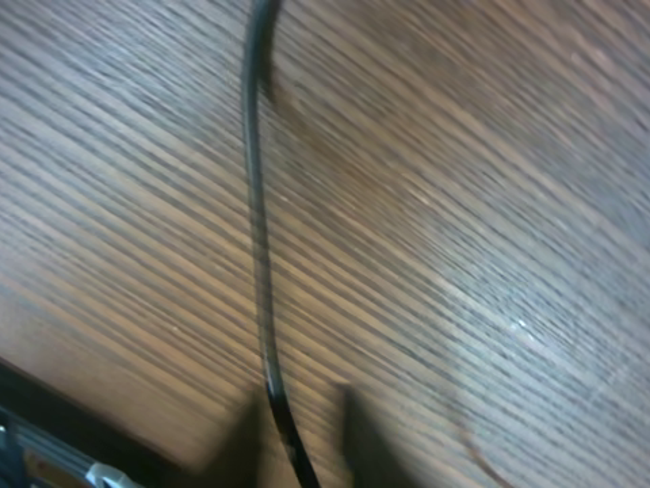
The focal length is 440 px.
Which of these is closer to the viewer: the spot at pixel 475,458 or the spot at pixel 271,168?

spot at pixel 271,168

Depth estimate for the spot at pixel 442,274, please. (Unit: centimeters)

11.2

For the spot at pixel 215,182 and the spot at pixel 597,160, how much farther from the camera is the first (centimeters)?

3.0

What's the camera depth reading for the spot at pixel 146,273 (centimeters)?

14.8

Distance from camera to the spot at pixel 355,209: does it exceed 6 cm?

Yes.

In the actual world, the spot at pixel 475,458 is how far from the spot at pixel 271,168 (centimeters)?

12.9

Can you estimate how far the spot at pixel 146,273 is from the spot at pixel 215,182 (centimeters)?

5.4

